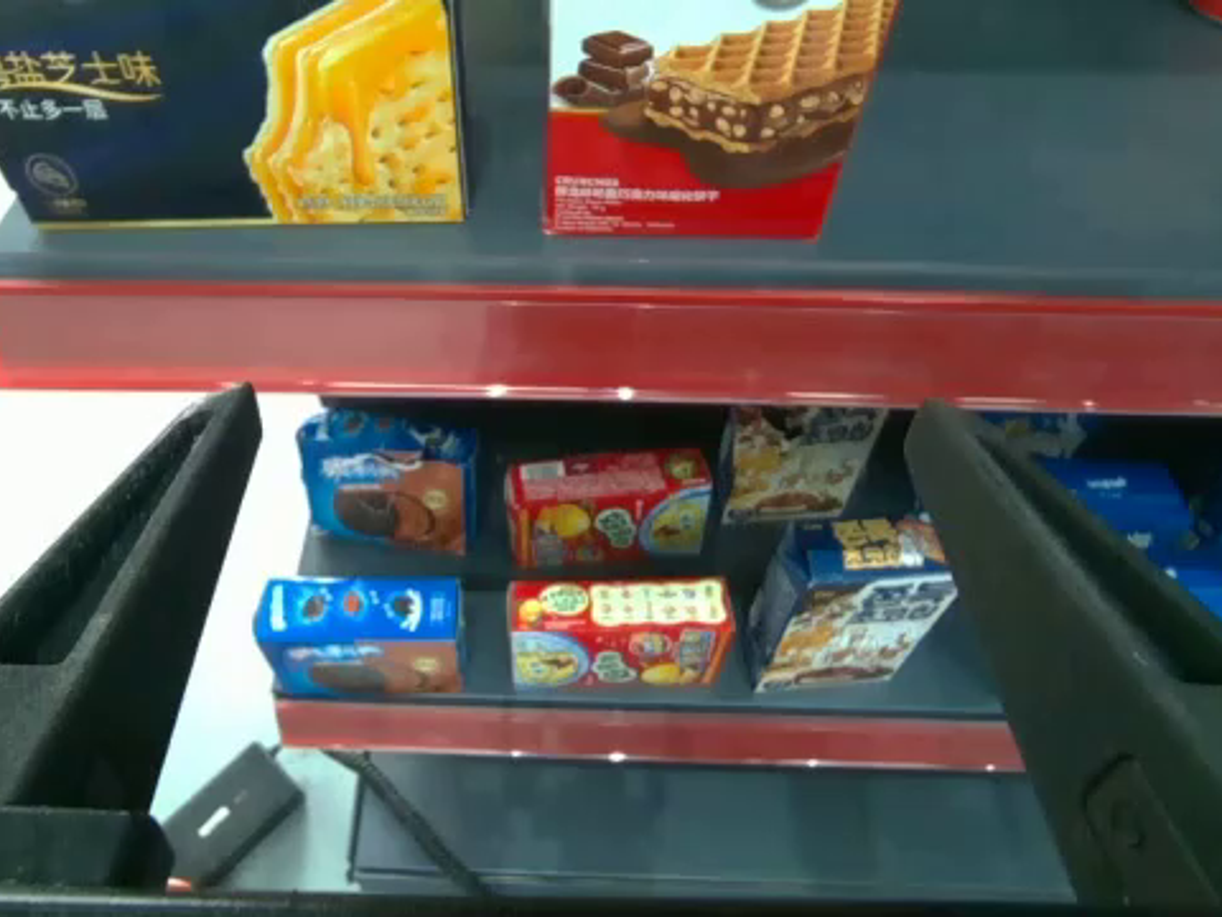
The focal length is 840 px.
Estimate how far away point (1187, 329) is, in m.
0.29
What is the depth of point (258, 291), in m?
0.28
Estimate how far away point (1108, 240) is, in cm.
29.9
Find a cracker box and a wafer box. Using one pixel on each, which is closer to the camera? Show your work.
Cracker box: pixel (637, 632), depth ≈ 56.0 cm
Wafer box: pixel (711, 90), depth ≈ 24.5 cm
Compare the depths: 24.5 < 56.0
Answer: wafer box
